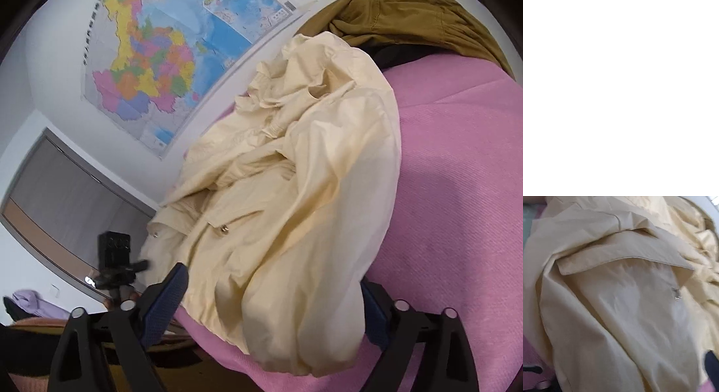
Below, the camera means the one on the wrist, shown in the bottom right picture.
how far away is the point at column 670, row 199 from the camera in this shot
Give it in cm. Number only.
34.0
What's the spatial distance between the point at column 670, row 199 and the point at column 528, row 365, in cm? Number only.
43.9
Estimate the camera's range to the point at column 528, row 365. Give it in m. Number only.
0.087
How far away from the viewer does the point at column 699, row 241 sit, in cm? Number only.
31.3
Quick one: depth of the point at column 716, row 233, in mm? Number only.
489
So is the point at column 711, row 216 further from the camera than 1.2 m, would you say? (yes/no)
no
